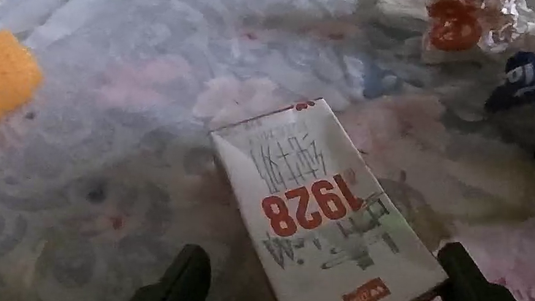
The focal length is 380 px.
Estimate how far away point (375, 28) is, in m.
0.243
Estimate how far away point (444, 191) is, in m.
0.158
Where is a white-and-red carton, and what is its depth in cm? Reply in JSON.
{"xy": [345, 262], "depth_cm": 10.4}
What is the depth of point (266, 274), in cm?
10.2
